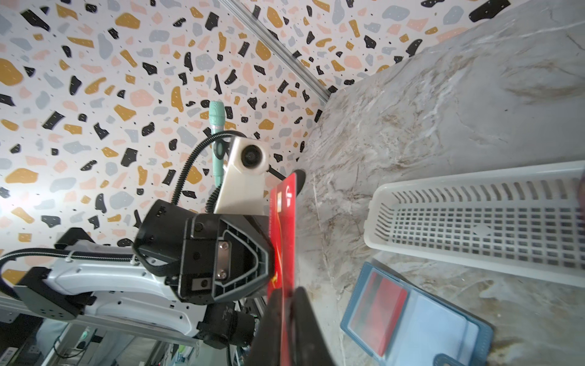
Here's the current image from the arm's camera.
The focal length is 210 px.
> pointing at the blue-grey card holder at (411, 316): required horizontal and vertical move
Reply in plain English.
Lining up the fingers on the blue-grey card holder at (411, 316) means moving them 6 inches to the right and 7 inches down.
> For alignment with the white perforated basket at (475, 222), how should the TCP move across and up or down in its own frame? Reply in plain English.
To center the white perforated basket at (475, 222) on the tool axis, the gripper moves 10 inches to the right and 3 inches down.
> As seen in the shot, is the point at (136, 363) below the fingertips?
Yes.
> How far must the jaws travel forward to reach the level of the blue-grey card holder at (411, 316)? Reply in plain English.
In the gripper's forward direction, the gap from the tips to the blue-grey card holder at (411, 316) measures 4 inches.
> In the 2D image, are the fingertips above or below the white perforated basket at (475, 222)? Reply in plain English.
The fingertips appear below the white perforated basket at (475, 222) in the 2D image.
